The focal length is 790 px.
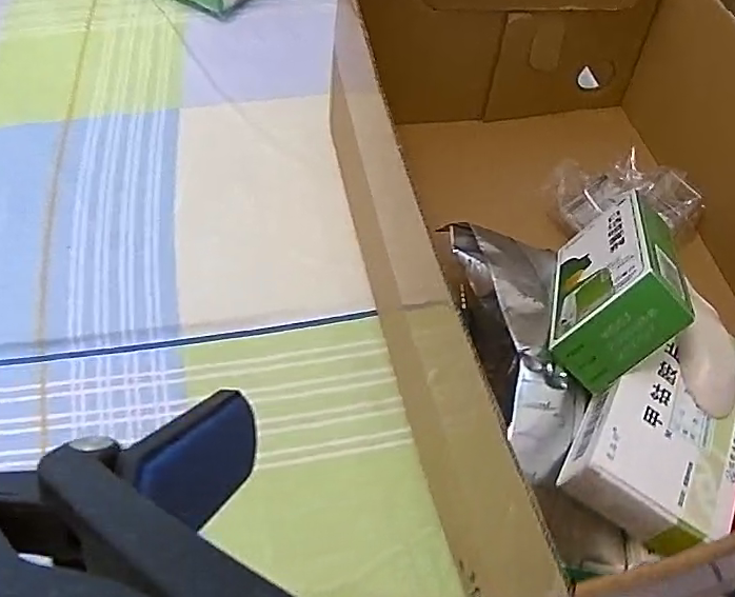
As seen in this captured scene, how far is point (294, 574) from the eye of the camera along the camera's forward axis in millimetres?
332

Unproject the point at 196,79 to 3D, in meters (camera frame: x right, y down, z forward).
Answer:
(-0.119, -0.144, 0.511)

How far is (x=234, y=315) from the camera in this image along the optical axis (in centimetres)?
41.0

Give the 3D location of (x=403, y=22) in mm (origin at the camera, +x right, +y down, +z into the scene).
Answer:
(18, -156, 427)

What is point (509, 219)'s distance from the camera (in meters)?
0.46

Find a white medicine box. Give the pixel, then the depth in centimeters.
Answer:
(653, 455), 29.9 centimeters

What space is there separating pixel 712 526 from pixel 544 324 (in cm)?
11.5

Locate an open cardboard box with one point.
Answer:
(369, 171)

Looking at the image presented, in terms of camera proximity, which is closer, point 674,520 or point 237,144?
point 674,520

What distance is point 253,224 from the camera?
445 mm

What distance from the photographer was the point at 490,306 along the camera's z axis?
362mm

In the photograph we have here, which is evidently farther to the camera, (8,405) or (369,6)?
(369,6)

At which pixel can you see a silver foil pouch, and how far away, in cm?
[495, 265], 36.0 cm

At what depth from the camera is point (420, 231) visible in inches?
11.07

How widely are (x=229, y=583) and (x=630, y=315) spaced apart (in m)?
0.26

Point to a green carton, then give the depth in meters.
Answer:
(621, 297), 0.304 meters

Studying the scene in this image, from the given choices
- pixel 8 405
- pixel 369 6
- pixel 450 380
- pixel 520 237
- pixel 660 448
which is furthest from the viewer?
pixel 520 237

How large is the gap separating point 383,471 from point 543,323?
10.3cm

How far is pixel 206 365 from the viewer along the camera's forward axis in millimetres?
392

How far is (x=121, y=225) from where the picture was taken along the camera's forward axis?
1.434 ft

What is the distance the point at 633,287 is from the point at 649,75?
9.52 inches
